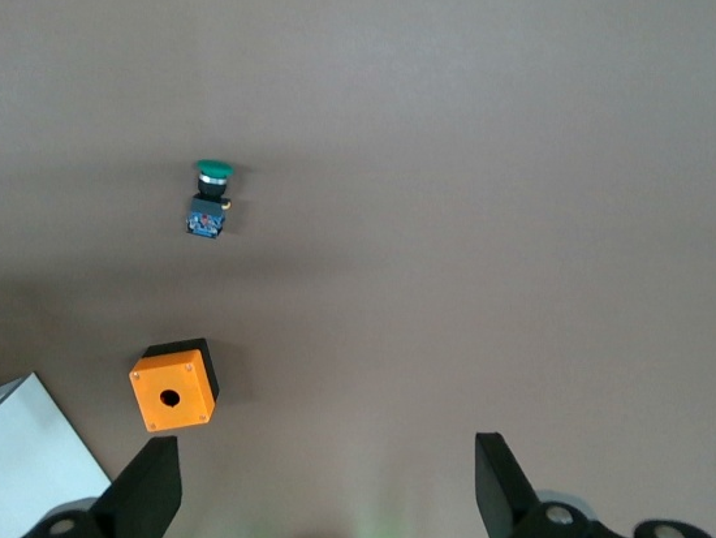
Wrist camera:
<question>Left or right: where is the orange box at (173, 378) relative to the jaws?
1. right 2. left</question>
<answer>2. left</answer>
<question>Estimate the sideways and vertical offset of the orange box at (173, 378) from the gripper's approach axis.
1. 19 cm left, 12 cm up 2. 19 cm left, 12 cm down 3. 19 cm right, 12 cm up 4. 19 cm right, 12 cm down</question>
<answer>2. 19 cm left, 12 cm down</answer>
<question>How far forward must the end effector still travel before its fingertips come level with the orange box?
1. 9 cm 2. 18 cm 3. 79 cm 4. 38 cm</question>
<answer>4. 38 cm</answer>
